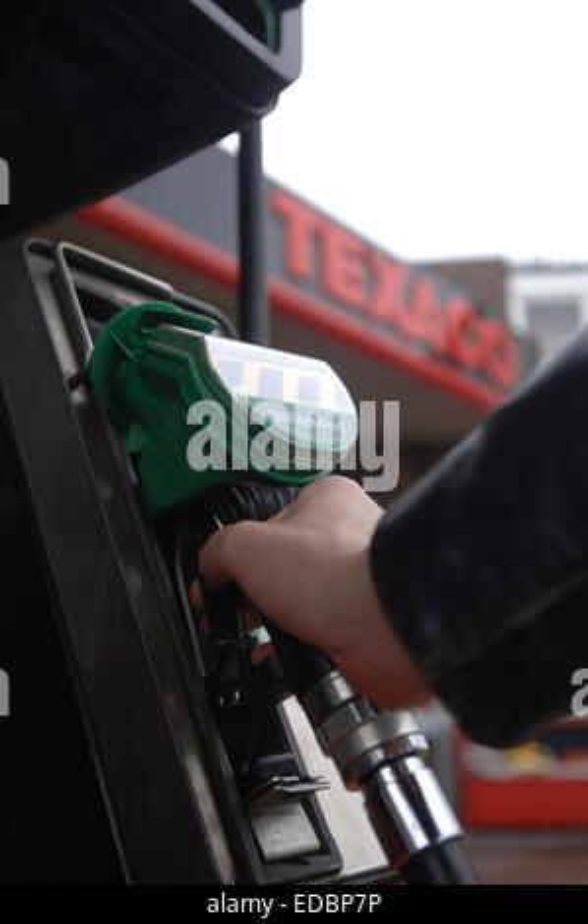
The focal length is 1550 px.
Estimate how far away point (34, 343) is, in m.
1.130
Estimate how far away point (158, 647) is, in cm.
103.0
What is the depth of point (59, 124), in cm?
106.1
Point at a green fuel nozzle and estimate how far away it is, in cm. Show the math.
Pixel: (215, 405)
Edge pixels: (91, 366), (351, 447)
Apparent size = √((351 − 91)² + (447 − 366)²) = 272 px
True size ≈ 17.8 cm
Depth = focal length × true size ÷ apparent size = 1550 × 17.8 ÷ 272 = 101.4 cm
